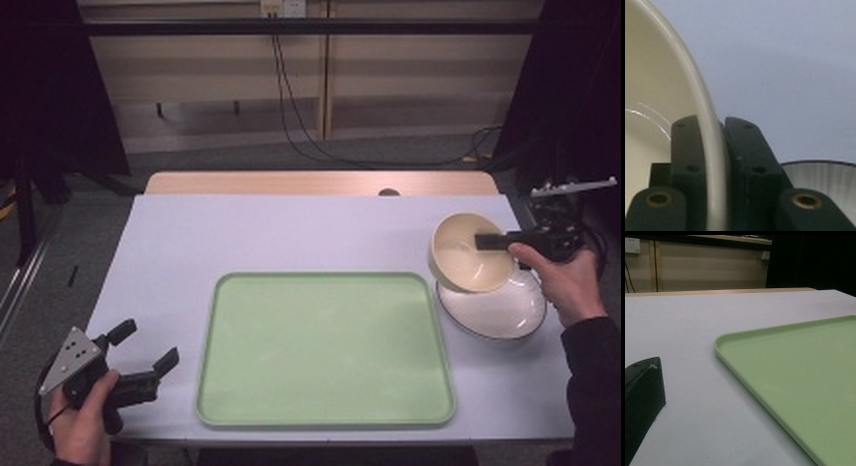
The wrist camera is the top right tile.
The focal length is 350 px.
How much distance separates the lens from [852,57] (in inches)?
11.59

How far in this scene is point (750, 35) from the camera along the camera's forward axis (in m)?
0.326

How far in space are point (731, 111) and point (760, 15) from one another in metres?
0.112

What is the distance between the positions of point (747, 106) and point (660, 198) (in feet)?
0.721

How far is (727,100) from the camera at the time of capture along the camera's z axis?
0.290 meters

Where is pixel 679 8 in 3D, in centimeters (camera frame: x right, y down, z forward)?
(-6.6, -11.5, 36.6)

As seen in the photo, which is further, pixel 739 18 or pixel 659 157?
pixel 739 18

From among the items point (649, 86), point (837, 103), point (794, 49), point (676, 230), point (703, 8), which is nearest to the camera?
point (676, 230)

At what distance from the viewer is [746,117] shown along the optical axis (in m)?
0.277

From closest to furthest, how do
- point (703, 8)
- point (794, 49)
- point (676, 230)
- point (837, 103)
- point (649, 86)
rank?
point (676, 230)
point (649, 86)
point (837, 103)
point (794, 49)
point (703, 8)

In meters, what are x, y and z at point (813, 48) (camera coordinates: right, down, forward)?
(0.060, -0.057, 0.306)

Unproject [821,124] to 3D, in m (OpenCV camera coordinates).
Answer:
(0.058, 0.007, 0.265)

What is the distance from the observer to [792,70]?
29.7cm

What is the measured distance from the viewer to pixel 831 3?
0.332 metres

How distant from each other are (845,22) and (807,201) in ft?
0.898

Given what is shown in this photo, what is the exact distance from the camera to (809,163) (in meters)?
0.216

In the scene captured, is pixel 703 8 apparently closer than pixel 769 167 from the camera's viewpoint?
No

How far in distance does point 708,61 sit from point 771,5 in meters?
0.085

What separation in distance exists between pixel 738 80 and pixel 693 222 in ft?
0.772

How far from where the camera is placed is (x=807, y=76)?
0.290m

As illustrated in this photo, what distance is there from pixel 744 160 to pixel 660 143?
58 millimetres

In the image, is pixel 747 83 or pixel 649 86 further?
pixel 747 83

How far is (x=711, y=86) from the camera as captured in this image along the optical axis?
0.301m
